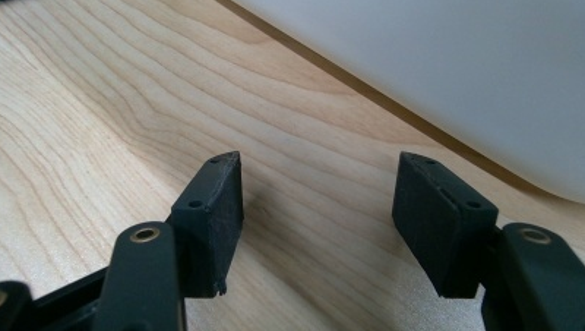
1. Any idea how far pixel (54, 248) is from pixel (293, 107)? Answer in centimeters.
9.7 cm.
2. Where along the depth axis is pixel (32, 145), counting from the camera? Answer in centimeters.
12.2 cm.
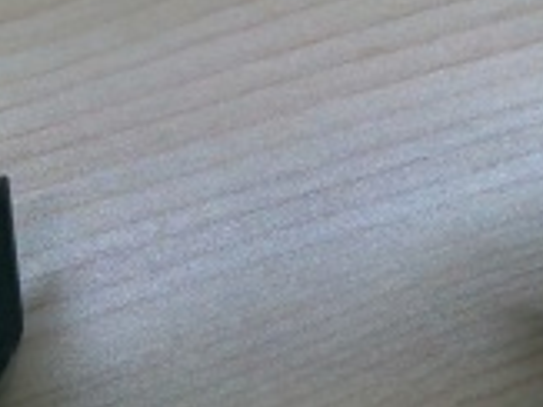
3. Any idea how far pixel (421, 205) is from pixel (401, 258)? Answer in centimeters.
1.0 cm.
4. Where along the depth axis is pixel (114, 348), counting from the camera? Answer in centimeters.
10.1 cm.
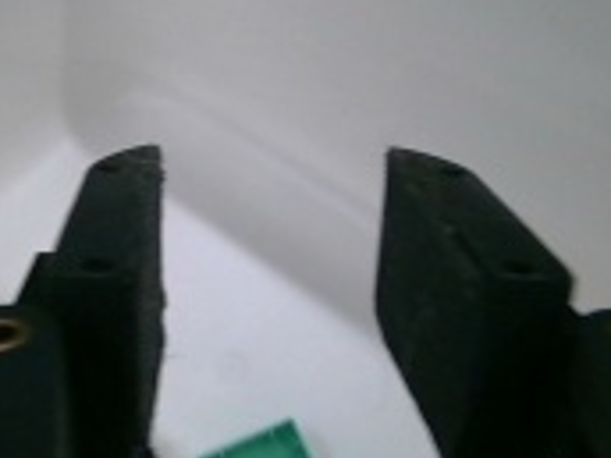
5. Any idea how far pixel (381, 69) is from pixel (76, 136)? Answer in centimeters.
13.2 cm.
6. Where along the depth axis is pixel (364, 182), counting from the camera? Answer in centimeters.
28.8 cm.
